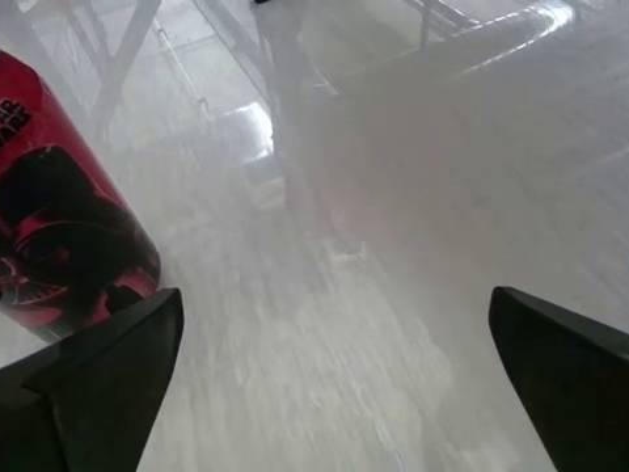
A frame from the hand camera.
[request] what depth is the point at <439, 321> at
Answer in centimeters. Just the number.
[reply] 18.5
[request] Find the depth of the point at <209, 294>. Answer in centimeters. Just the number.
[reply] 20.4
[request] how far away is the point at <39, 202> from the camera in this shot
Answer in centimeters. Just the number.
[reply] 12.9
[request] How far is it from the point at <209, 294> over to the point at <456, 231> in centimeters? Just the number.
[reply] 12.5
